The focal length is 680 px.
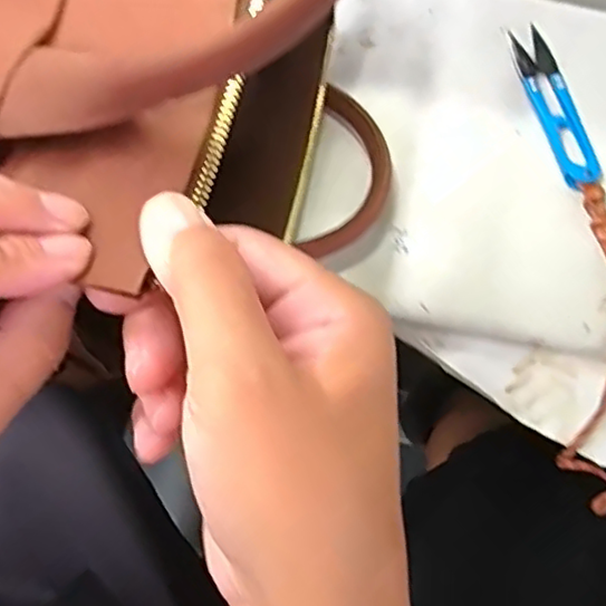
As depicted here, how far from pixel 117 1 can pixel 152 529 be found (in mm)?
308

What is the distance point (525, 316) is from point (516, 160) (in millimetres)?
83

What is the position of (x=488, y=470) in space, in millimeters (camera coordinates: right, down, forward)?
(132, 119, 483)

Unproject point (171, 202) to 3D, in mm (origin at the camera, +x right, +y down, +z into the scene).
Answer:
(-38, -29, 197)

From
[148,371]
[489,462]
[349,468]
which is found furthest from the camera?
[489,462]

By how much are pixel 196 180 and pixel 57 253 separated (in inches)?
1.92

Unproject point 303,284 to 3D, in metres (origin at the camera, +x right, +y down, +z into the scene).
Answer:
(0.000, -0.006, 0.198)

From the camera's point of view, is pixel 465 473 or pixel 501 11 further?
pixel 465 473

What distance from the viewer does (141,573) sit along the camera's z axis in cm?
40.6

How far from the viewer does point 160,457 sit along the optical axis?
0.683 feet

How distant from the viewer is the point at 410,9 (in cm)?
38.9

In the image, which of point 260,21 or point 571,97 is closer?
point 260,21

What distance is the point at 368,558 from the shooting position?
0.177m

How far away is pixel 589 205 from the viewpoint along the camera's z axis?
0.337m

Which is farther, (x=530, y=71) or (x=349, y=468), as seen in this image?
(x=530, y=71)

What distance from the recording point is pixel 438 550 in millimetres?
476

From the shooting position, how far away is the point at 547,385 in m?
0.342

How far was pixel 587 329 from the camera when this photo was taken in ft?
1.056

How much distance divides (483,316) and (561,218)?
0.065m

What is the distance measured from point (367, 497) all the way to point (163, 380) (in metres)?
0.067

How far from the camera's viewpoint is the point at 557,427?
0.341m

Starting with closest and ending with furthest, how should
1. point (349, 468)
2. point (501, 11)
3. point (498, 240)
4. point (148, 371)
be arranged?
point (349, 468) → point (148, 371) → point (498, 240) → point (501, 11)

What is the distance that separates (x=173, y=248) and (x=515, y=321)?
0.196 metres
